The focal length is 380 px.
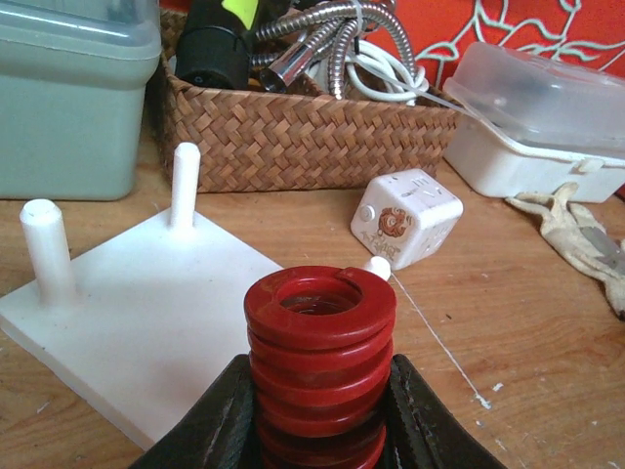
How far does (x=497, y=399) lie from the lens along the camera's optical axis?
236 millimetres

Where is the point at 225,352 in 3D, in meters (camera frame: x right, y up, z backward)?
(-0.047, -0.057, -0.190)

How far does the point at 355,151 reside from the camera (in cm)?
32.2

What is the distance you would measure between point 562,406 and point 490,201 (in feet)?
0.820

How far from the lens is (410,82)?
361 mm

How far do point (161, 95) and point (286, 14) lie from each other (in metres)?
0.155

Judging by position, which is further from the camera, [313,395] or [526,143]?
[526,143]

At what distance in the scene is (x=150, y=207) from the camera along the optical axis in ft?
0.886

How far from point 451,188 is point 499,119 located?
0.283 feet

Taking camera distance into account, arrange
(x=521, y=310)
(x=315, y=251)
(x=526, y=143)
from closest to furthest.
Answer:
(x=315, y=251)
(x=521, y=310)
(x=526, y=143)

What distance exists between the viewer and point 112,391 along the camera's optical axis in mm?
162

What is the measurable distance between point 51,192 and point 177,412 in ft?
0.547

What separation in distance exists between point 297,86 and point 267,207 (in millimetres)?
101

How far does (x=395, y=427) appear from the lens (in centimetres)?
7.2

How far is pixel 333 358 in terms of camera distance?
6.6 centimetres

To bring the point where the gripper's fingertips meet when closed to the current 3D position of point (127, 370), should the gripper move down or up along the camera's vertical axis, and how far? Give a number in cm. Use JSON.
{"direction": "down", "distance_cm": 2.6}

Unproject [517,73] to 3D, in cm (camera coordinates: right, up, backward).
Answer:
(20.5, 17.1, -38.9)

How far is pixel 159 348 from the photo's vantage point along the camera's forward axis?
0.182 m

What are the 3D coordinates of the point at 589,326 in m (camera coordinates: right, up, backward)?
(0.229, -0.074, -0.319)

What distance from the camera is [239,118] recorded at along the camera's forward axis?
260 mm

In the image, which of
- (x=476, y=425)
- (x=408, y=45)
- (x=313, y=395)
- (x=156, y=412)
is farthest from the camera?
(x=408, y=45)

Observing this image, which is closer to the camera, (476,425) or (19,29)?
(19,29)

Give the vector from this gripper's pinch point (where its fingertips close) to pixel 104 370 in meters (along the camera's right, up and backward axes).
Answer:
(-0.095, -0.025, -0.071)

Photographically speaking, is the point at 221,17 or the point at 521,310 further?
the point at 521,310

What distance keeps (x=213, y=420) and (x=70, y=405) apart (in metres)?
0.146

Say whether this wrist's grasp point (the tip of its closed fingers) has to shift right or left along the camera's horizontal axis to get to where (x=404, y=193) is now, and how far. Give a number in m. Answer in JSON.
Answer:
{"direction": "right", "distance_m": 0.061}

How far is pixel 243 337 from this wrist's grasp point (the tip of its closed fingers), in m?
0.113
